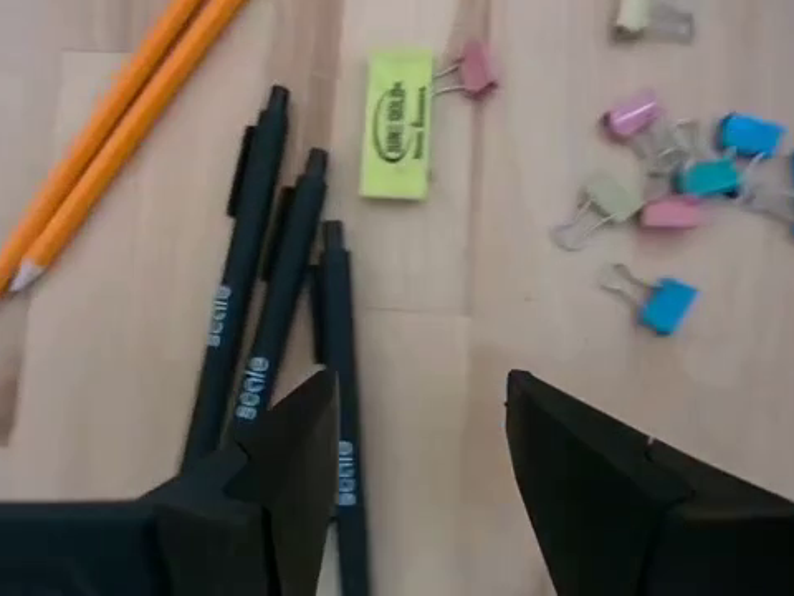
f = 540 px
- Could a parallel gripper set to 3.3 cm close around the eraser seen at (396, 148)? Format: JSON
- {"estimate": true}
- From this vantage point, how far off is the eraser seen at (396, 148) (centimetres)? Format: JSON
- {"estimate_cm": 16.8}
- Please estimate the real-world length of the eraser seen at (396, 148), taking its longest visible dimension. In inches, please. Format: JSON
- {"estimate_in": 1.9}
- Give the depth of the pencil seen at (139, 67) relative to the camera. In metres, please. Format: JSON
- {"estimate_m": 0.173}
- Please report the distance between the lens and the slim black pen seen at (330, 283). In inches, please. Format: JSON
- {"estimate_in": 6.3}
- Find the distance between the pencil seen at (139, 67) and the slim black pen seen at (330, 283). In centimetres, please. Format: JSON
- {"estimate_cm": 9.5}
